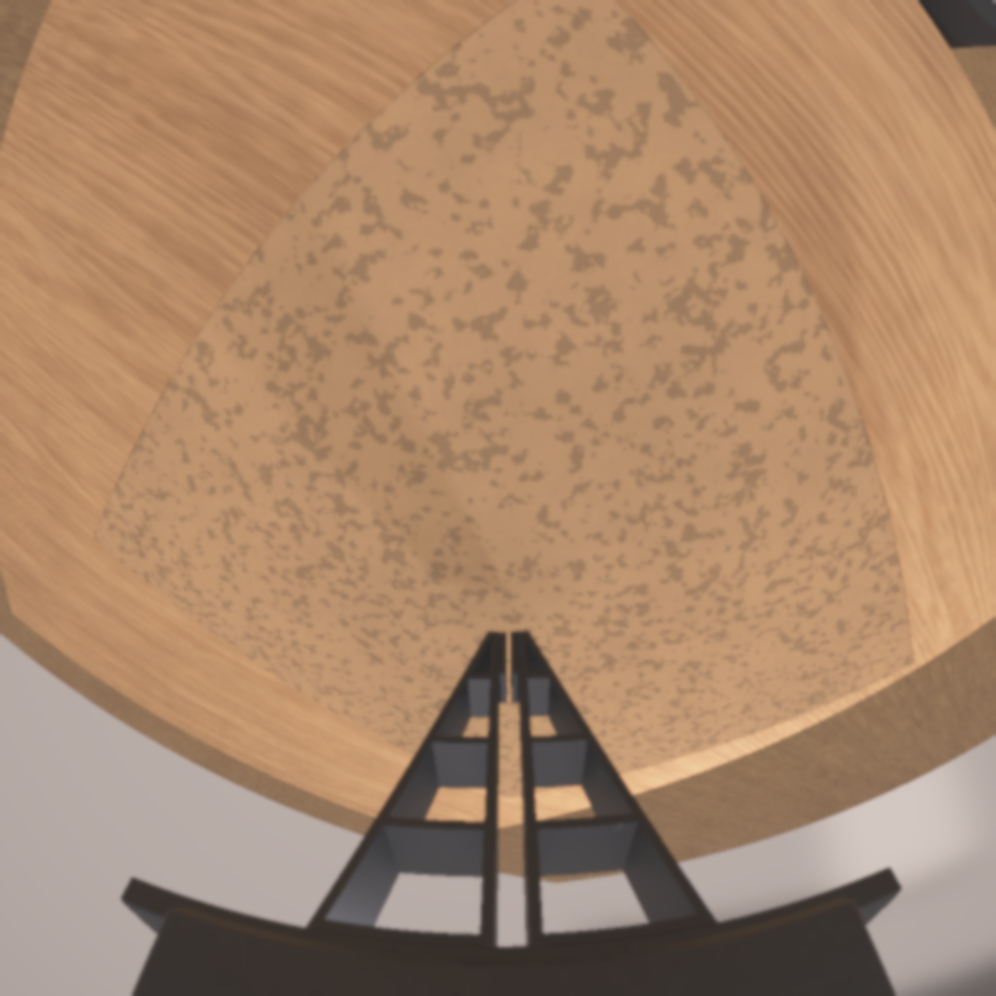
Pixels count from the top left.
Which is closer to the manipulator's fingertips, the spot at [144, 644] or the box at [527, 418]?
the box
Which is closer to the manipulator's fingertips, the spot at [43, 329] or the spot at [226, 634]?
the spot at [226, 634]
